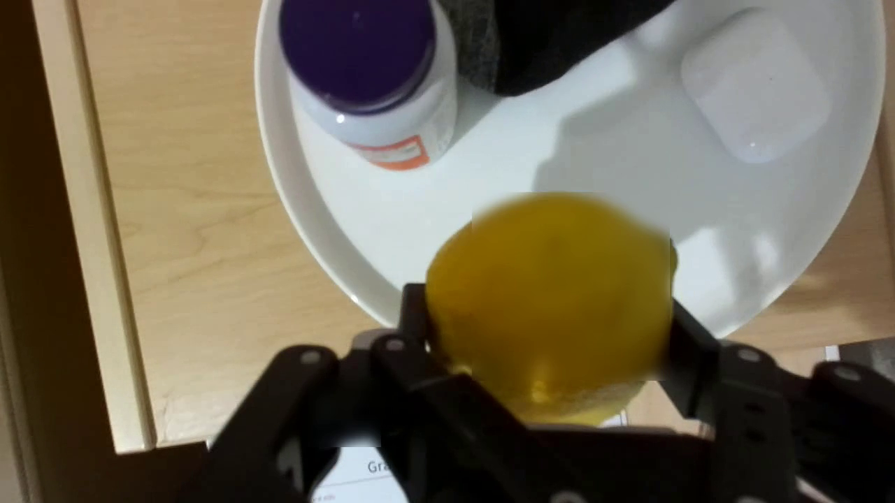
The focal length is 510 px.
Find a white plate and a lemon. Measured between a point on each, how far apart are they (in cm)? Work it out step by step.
White plate: pixel (514, 158), depth ~ 23.8 cm
Lemon: pixel (552, 272), depth ~ 13.4 cm
Gap in the image plane ~ 4.9 cm
Depth gap = 23.8 - 13.4 = 10.4 cm
Total distance = sqrt(gap in the image plane**2 + depth gap**2) = sqrt(4.9**2 + 10.4**2) = 11.5 cm
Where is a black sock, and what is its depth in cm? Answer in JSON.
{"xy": [552, 42], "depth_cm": 21.5}
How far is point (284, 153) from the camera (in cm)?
22.8
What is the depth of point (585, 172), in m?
0.24
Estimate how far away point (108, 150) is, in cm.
24.4
